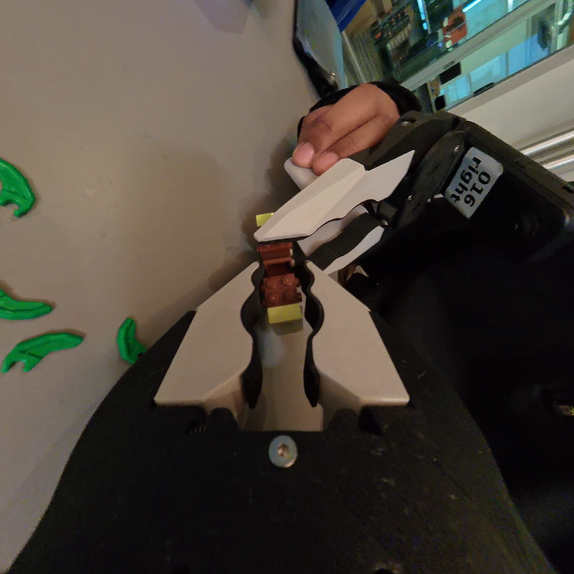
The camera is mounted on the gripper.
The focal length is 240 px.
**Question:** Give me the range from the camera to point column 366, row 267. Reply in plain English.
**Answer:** It's 407mm away.

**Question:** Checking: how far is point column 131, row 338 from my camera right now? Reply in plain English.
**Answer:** Somewhere near 98mm.

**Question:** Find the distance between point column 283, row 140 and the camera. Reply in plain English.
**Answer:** That's 221mm.

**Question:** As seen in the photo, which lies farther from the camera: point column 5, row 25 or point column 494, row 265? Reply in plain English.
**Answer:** Point column 494, row 265.

